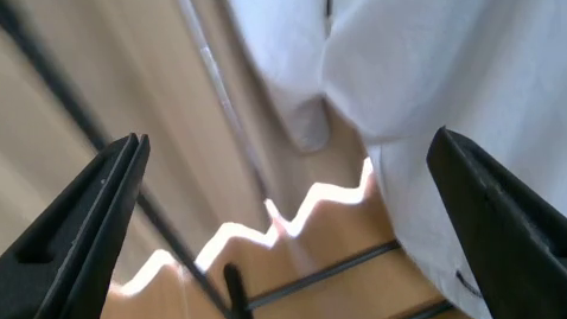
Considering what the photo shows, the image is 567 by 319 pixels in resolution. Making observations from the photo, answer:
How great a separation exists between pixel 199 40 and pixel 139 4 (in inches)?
4.03

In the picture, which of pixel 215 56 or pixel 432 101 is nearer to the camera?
pixel 432 101

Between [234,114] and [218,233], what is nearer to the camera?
[234,114]

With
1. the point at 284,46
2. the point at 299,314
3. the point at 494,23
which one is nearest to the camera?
the point at 494,23

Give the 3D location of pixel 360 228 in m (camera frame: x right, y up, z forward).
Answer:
(0.178, -0.164, 0.942)

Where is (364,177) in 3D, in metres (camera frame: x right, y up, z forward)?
(0.202, -0.045, 1.010)

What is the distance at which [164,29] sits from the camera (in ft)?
1.925

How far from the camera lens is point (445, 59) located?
0.911 ft

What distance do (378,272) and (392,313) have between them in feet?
0.301

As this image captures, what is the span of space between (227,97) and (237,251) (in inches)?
17.47

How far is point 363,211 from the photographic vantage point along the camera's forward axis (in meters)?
0.969

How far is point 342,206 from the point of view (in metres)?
0.993

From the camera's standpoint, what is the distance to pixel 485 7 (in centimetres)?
23.7

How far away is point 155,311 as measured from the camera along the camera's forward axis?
36.00 inches

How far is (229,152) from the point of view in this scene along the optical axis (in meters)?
0.769

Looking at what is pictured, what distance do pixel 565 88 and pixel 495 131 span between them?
54 mm

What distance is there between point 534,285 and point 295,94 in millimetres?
338

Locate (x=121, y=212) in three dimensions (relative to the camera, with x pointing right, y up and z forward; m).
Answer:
(-0.051, -0.017, 0.117)

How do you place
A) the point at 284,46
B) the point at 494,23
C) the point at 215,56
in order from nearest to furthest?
the point at 494,23 < the point at 284,46 < the point at 215,56

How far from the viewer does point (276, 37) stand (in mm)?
410

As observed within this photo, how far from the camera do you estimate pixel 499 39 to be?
246 millimetres

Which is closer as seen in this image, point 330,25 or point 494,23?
point 494,23

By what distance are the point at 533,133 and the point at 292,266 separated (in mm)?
708
